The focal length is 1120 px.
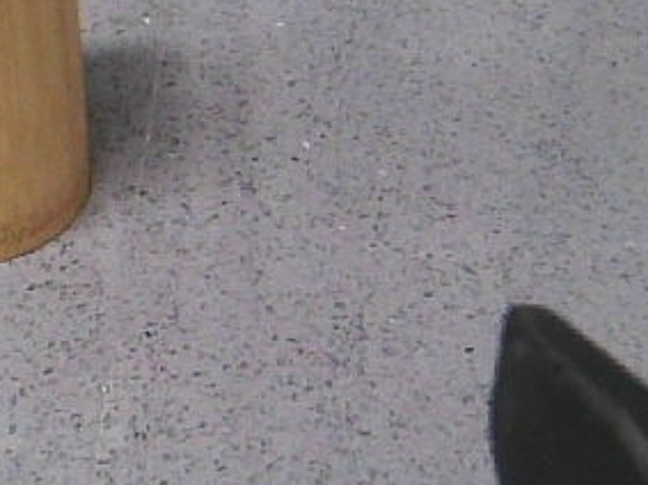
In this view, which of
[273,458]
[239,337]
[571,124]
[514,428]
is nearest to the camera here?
[514,428]

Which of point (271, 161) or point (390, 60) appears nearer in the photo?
point (271, 161)

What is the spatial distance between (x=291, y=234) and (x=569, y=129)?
128 millimetres

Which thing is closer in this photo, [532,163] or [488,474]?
[488,474]

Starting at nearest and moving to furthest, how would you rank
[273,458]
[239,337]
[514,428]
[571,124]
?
[514,428] → [273,458] → [239,337] → [571,124]

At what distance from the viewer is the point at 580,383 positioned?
0.100m

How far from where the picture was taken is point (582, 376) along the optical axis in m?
0.101

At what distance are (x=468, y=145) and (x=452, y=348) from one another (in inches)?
3.81

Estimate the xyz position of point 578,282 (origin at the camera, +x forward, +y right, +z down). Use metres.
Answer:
(0.417, 0.089, 0.013)

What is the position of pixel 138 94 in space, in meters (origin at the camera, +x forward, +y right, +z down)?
(0.452, -0.075, -0.060)

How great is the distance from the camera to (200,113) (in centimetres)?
45.0

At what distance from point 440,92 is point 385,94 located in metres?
0.023

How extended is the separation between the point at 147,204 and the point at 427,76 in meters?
0.137

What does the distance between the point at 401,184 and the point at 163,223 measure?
0.305 ft

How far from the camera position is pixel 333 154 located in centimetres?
44.4

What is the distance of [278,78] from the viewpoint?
0.468 meters

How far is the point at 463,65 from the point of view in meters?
0.485

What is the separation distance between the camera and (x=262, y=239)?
1.355ft

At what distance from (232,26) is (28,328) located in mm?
175

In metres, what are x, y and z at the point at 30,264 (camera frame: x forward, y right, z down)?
(0.394, -0.103, 0.008)

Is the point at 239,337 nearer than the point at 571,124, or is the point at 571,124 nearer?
the point at 239,337

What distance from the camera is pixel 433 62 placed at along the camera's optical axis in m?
0.484

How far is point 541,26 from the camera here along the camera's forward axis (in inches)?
19.92
